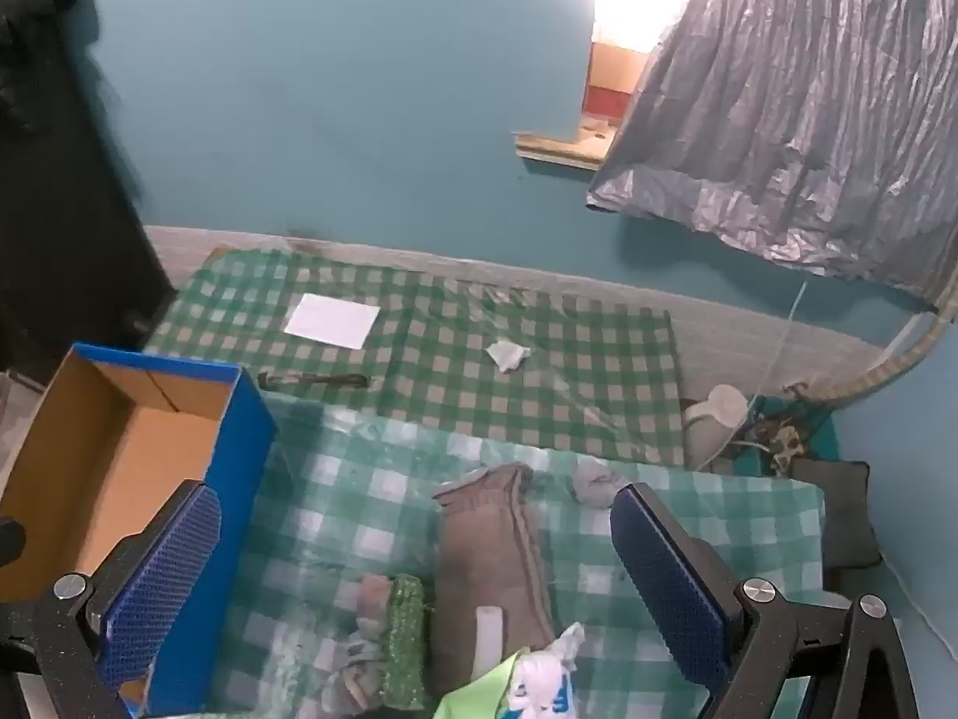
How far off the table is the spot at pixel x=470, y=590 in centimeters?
Approximately 5.2 centimetres.
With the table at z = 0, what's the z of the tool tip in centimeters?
Approximately 29.9 centimetres.
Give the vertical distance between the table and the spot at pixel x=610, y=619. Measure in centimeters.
Approximately 0.0 centimetres.
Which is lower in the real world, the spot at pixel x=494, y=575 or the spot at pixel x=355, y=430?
The spot at pixel x=355, y=430.
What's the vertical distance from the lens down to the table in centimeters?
Approximately 42.4 centimetres.
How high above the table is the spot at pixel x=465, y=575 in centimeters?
Approximately 5.4 centimetres.
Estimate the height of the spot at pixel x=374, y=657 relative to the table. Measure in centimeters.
Approximately 4.2 centimetres.
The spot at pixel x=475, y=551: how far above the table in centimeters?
Approximately 6.0 centimetres.
